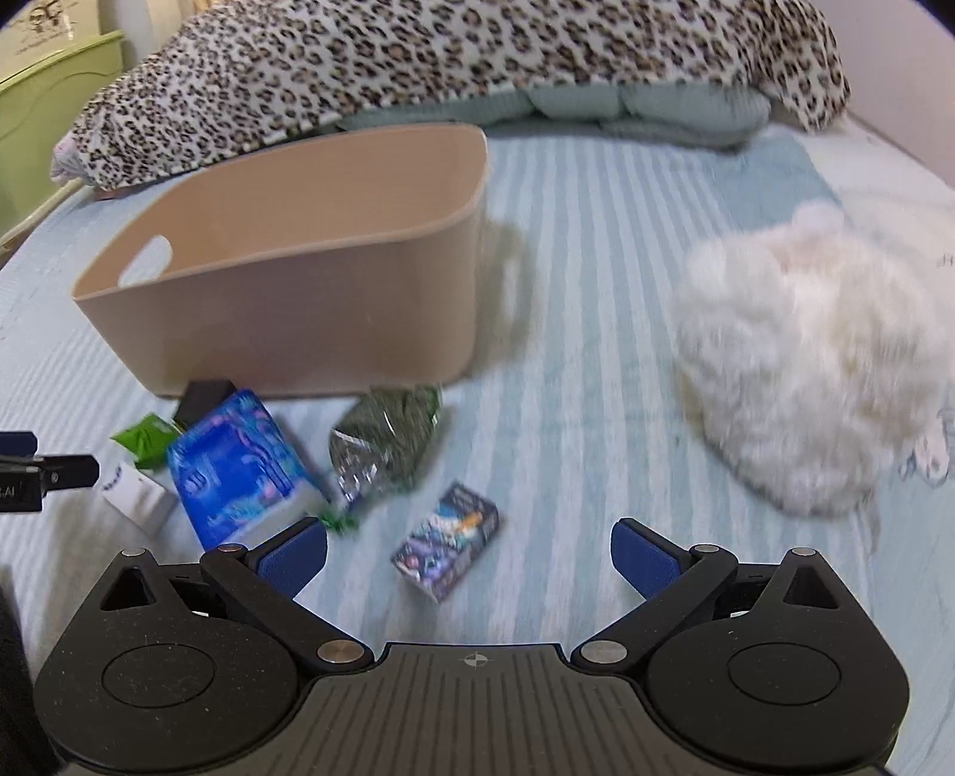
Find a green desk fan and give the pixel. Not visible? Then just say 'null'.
null
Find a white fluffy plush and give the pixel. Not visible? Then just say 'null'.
(812, 370)
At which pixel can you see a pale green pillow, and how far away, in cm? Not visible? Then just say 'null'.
(627, 101), 50.8 cm
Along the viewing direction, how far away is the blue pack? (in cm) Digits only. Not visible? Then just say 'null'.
20.3
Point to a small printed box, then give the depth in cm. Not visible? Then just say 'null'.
(448, 551), 18.8 cm
